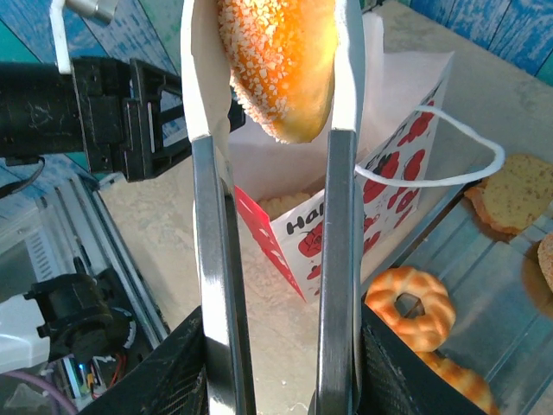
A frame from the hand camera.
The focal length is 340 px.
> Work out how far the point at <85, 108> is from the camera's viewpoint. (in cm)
Maybe 18.6cm.
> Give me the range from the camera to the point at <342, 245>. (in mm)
Approximately 80mm.
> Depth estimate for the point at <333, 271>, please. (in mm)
Maybe 79mm.
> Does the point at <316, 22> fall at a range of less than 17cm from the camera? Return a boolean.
true
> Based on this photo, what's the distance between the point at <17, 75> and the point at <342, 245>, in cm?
About 21.3cm, straight-line.
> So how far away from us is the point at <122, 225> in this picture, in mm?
It's roughly 569mm from the lens.
